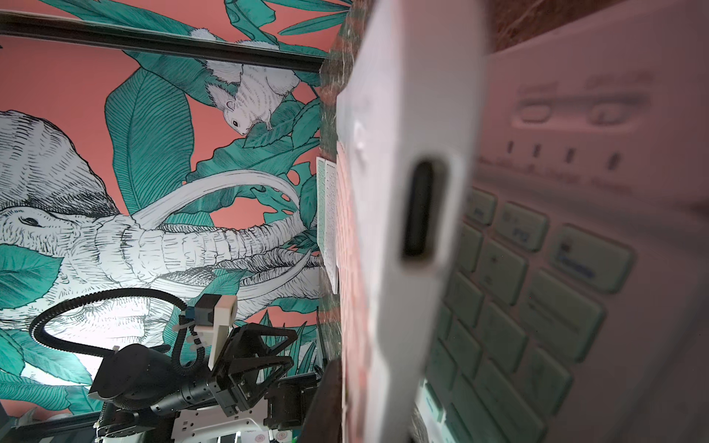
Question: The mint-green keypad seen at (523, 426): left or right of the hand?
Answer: Right.

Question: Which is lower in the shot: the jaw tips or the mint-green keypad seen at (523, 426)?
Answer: The mint-green keypad seen at (523, 426).

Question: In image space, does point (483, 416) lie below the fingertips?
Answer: Yes.

